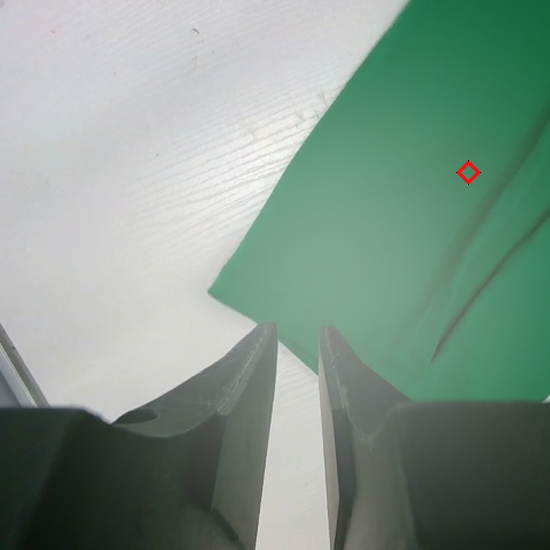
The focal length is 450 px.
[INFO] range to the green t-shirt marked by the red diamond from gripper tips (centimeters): 17.1
